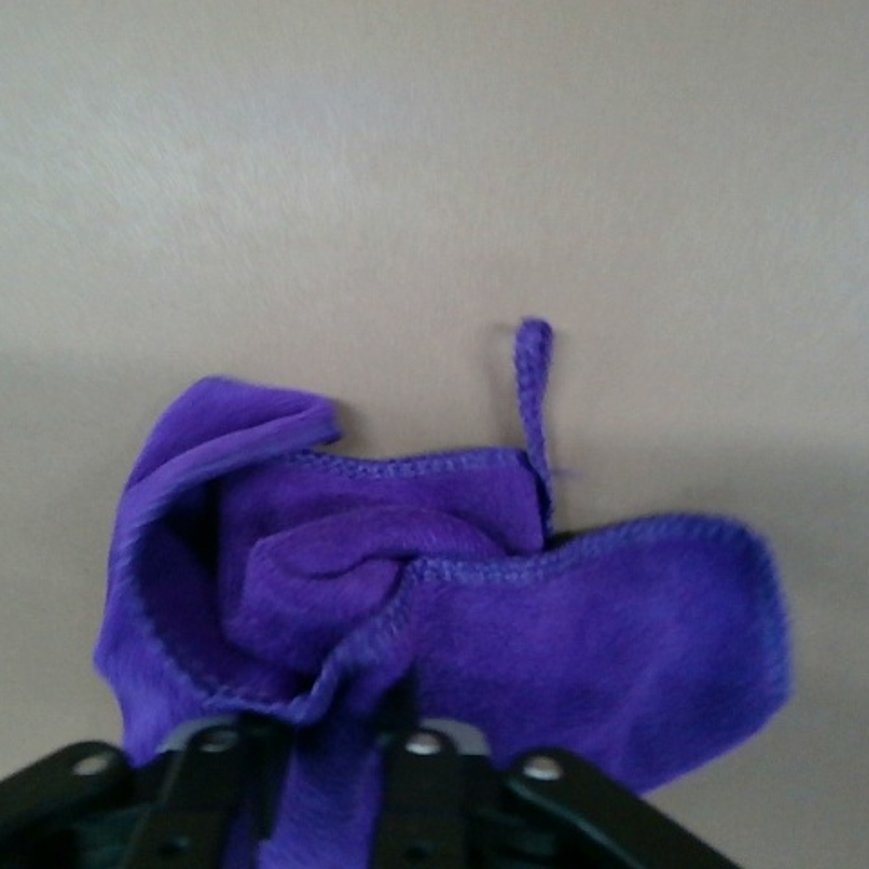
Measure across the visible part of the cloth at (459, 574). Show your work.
Actual span ≈ 14.0 cm
Endpoints: (102, 672), (684, 514)
Span in pixels = sqrt((684 - 102)^2 + (672 - 514)^2) = 603 px
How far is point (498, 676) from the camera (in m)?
0.15
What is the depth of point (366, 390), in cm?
18.5
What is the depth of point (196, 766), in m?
0.11
